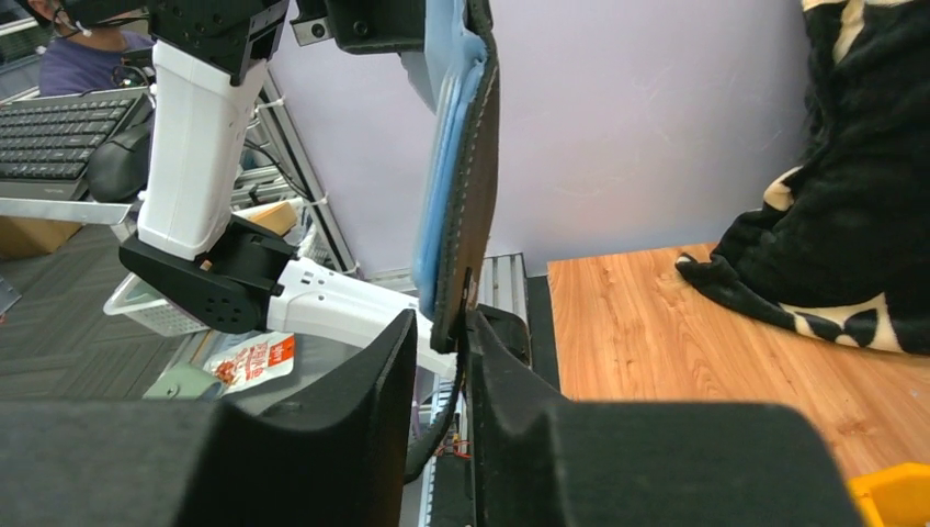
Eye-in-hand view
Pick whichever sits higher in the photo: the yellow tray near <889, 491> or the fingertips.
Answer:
The fingertips
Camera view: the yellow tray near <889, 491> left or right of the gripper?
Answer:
Right
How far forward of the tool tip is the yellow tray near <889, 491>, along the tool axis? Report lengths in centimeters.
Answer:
~2.2 cm
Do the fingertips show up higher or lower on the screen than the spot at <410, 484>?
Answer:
Higher
